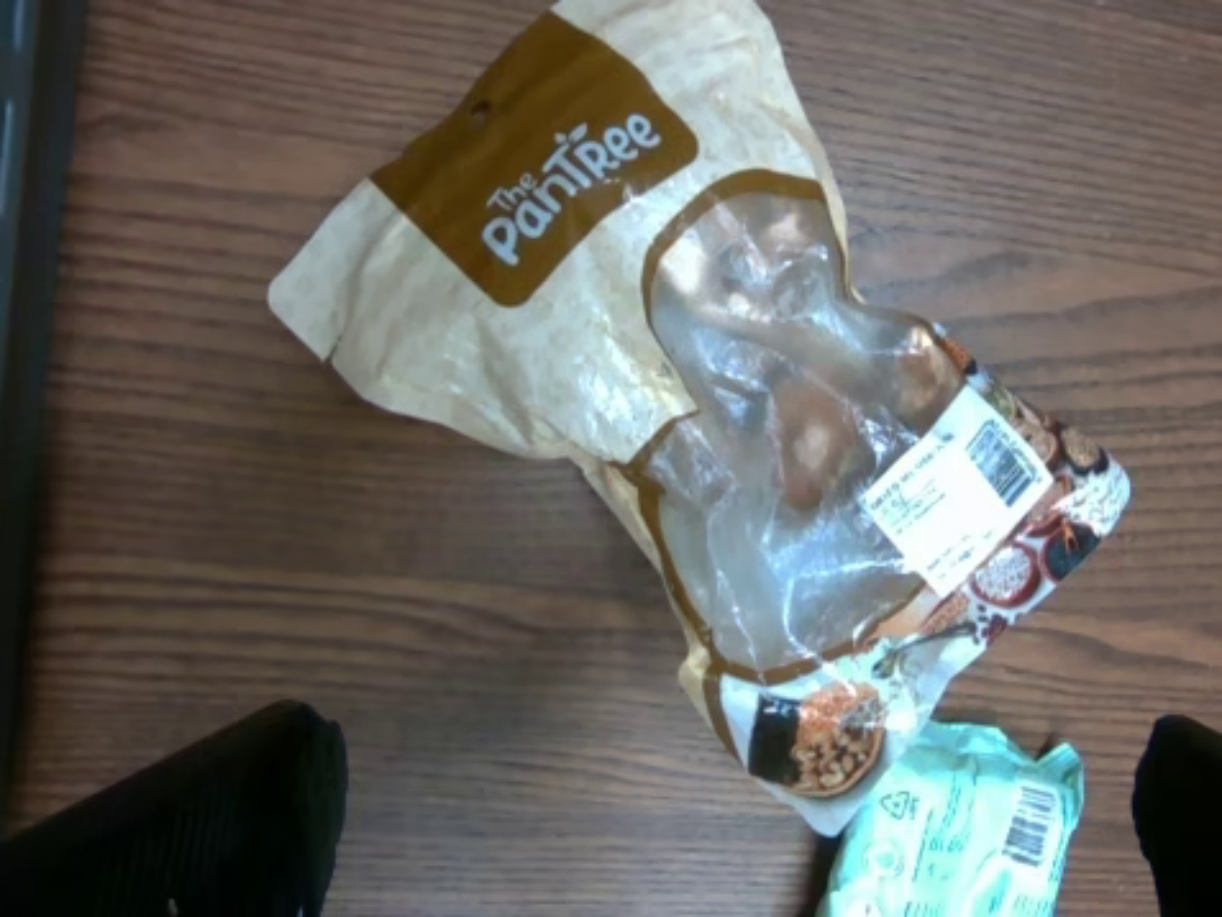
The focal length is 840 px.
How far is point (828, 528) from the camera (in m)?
0.23
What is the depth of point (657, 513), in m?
0.22
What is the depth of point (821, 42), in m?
0.25
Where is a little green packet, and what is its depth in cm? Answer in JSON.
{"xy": [954, 843], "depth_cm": 25.7}
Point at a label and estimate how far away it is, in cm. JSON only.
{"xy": [961, 490], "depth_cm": 23.2}
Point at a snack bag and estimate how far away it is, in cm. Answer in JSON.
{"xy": [567, 288], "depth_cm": 19.9}
